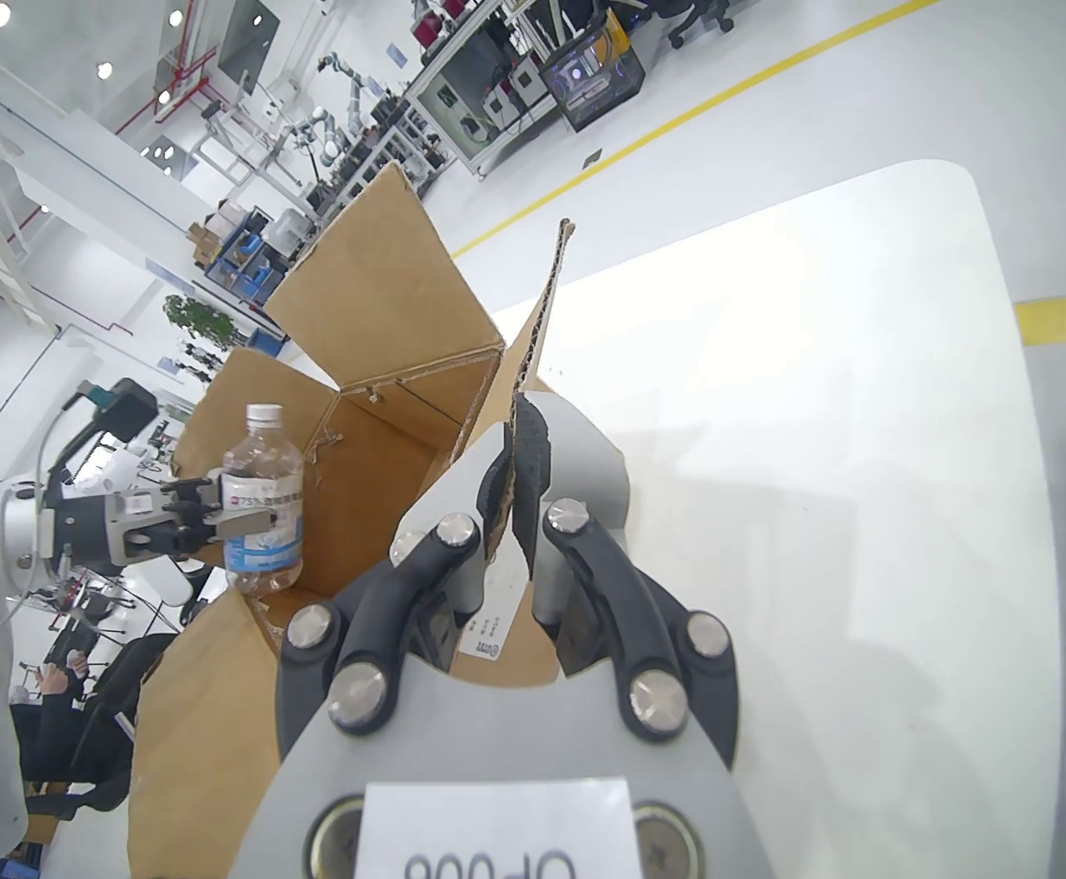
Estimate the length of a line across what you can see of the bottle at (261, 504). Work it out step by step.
Real size ≈ 18.2 cm
Endpoints: (261, 595), (262, 404)
Size in pixels = √((262 - 261)² + (595 - 404)²) = 191 px
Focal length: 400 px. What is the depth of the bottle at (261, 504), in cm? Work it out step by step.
Depth = focal length × real size / size in pixels = 400 × 18.2 / 191 = 38.1 cm
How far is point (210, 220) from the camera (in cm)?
462.0
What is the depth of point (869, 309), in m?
0.262
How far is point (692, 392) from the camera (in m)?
0.333
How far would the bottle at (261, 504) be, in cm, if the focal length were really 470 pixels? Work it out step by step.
Depth = focal length × real size / size in pixels = 470 × 18.2 / 191 = 44.8 cm
